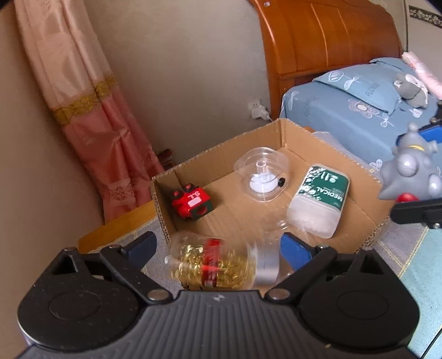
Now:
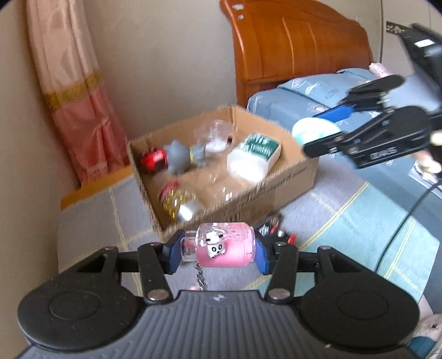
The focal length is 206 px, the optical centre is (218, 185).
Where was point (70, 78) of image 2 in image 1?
[75, 88]
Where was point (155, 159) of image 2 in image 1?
[190, 204]
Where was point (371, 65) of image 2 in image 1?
[404, 54]
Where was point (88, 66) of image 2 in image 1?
[96, 72]
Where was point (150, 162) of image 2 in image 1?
[184, 208]
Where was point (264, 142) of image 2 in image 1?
[331, 182]
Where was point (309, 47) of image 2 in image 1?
[341, 36]
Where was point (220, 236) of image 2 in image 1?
out of view
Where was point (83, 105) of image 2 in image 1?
[95, 117]
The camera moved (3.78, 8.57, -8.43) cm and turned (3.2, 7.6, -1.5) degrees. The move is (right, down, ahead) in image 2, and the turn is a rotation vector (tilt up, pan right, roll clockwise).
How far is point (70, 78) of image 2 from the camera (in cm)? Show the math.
Same point in image 1: (75, 88)
Lens distortion: too large to triangulate
Depth by eye ≈ 44.6 cm
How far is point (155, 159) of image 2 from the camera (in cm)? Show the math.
Same point in image 1: (190, 204)
Lens distortion: small
Without the rotation = (190, 204) rotated by (-3.2, -7.6, 1.5) degrees = (161, 215)
Shift in y = 215 − 159 = 56 px
Pixels from centre = 215 − 185 = 30 px
Depth = (focal length × move down − pixels from centre × move ahead) ÷ shift = (206 × 8.57 − 30 × (-8.43)) ÷ 56 = (1765.42 − (-252.9)) ÷ 56 = 2018.32 ÷ 56 = 36.0 cm
